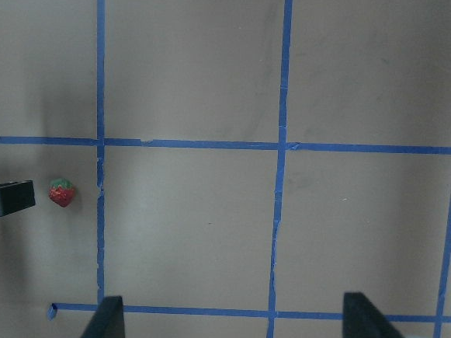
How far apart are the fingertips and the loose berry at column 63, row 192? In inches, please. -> about 14.3 inches
